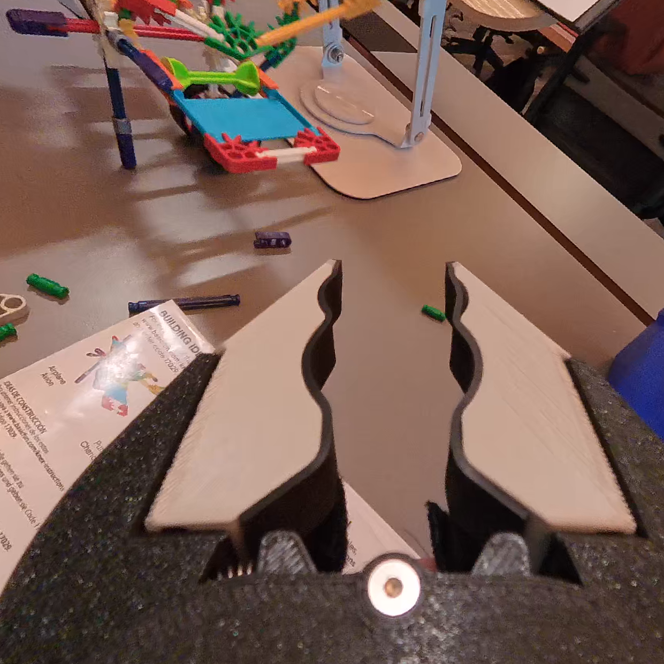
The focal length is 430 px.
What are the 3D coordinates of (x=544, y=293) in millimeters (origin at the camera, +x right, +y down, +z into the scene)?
(183, -34, 341)

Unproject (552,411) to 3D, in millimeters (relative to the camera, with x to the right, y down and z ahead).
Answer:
(42, 15, 75)

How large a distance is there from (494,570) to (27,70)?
1.386 ft

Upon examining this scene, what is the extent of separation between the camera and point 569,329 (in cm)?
32.3

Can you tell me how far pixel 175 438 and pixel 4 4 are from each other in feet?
1.511

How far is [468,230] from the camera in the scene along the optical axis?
0.363 meters

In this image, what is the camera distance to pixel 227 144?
20.6 cm

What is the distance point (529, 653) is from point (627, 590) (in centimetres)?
1.7

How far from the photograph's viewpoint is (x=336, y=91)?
1.369 feet

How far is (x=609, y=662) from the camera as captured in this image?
0.141 feet

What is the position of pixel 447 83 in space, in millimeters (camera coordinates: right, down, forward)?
(155, -327, 530)

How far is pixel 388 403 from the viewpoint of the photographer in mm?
249

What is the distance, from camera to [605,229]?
1.414ft

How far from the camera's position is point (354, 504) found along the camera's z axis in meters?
0.212

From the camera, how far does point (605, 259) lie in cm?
39.7
